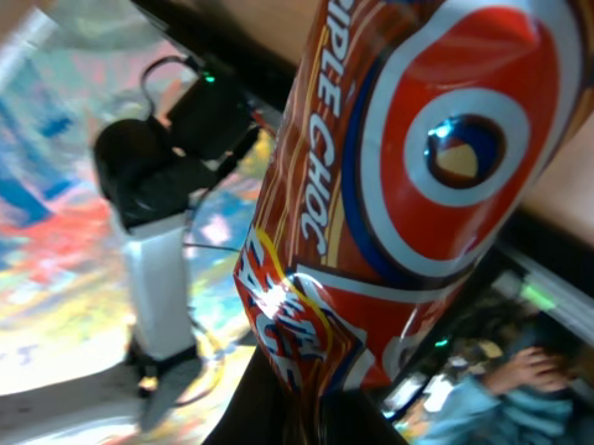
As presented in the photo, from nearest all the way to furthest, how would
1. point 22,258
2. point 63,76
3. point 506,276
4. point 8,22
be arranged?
1. point 506,276
2. point 8,22
3. point 63,76
4. point 22,258

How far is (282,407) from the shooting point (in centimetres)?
6.7

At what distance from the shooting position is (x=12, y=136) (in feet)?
2.545

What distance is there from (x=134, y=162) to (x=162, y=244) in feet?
0.290

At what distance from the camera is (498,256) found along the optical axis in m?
0.205

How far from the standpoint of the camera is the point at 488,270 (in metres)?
0.211

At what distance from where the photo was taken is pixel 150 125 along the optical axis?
1.150 feet

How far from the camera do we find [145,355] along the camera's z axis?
18.09 inches

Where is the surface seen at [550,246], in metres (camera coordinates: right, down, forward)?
(0.118, 0.011, 0.187)

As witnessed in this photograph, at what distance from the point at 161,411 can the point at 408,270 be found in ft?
1.755

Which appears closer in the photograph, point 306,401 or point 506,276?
point 306,401

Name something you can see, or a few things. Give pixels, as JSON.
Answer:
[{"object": "packet", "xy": [420, 186]}]

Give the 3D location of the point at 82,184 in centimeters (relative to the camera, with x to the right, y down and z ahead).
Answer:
(-48.8, -8.6, 90.2)

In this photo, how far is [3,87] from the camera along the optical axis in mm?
721

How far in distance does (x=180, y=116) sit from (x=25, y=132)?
0.624 metres

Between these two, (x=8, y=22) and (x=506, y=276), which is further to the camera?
(x=8, y=22)

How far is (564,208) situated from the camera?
15.8cm

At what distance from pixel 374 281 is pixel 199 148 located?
30.9cm
